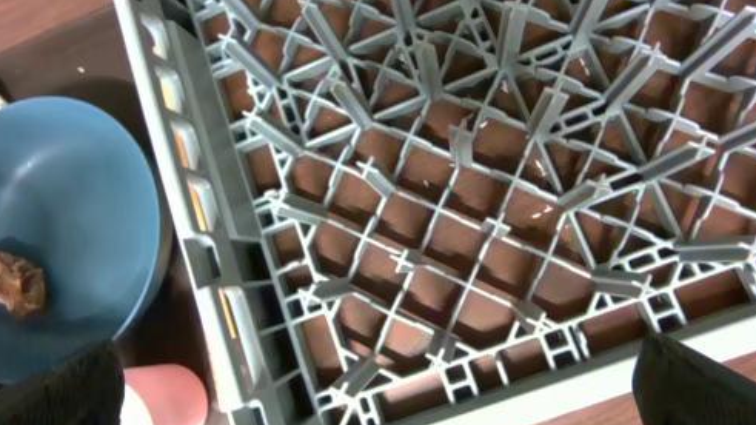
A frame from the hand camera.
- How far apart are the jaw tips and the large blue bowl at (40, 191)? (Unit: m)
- 0.415 m
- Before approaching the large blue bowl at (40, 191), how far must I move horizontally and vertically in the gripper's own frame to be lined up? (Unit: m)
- 0.277 m left / 0.093 m down
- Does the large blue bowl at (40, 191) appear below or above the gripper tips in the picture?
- above
